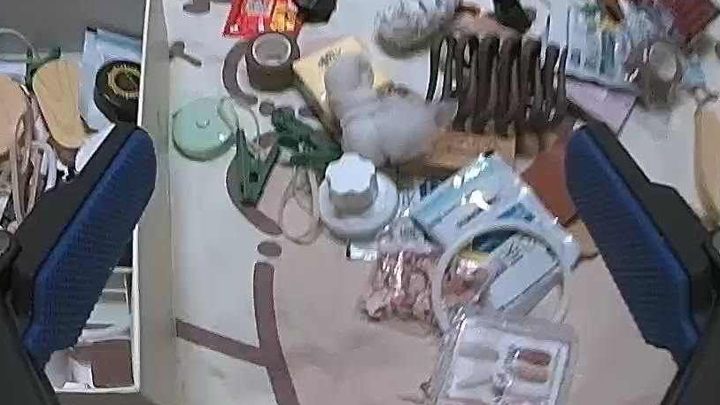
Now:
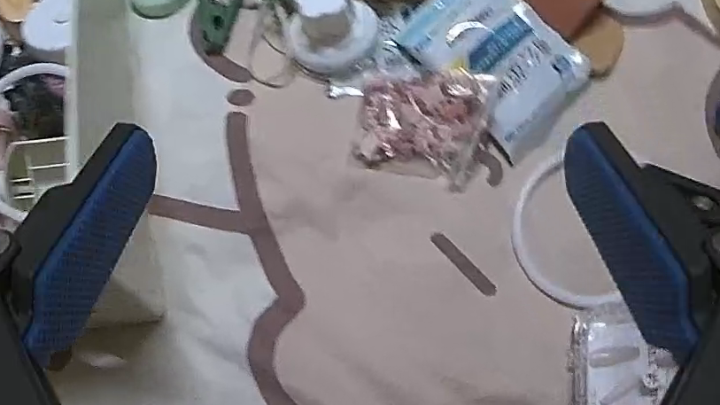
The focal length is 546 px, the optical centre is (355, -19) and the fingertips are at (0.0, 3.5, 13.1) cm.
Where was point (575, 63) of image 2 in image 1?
[568, 245]
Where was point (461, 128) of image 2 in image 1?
[458, 300]
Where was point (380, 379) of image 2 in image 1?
out of view
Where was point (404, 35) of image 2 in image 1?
[420, 210]
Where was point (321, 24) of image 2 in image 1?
[347, 198]
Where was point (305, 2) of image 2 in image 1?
[335, 178]
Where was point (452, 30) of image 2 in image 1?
[463, 212]
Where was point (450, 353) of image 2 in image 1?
out of view
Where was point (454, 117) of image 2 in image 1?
[453, 291]
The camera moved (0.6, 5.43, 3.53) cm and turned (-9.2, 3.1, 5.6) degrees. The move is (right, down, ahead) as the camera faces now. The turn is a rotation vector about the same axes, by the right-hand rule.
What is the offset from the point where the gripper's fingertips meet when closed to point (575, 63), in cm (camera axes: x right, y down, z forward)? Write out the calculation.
Match in image 1: (568, 245)
Lens distortion: too large to triangulate
Estimated depth ≈ 26.5 cm
Right of the camera ≈ 11.4 cm
Down from the camera ≈ 4.2 cm
From the fingertips = (right, down, depth) − fingertips = (11.4, 4.2, 26.5) − (0.0, 3.5, 13.1) = (11.4, 0.7, 13.4) cm
Between the fingers? no
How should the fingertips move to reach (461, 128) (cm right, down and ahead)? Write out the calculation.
Match in image 1: (458, 300)
Lens distortion: too large to triangulate
Estimated depth ≈ 24.9 cm
Right of the camera ≈ 5.1 cm
Down from the camera ≈ 7.0 cm
From the fingertips = (right, down, depth) − fingertips = (5.1, 7.0, 24.9) − (0.0, 3.5, 13.1) = (5.1, 3.5, 11.8) cm
Between the fingers? no
